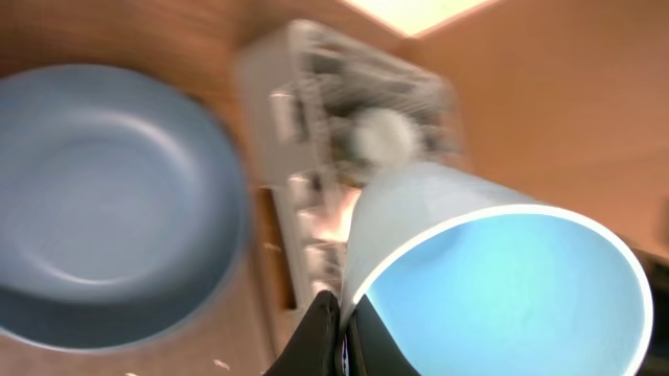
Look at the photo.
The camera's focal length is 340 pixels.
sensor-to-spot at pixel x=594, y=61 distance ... 27.0 inches.
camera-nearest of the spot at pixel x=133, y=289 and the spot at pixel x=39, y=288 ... The spot at pixel x=39, y=288.
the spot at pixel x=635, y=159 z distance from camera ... 26.2 inches.
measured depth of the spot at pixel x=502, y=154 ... 31.7 inches.
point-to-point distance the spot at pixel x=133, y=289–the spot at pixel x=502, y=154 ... 31.0 inches.
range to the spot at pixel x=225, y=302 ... 13.6 inches.
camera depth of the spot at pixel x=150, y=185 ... 11.9 inches.
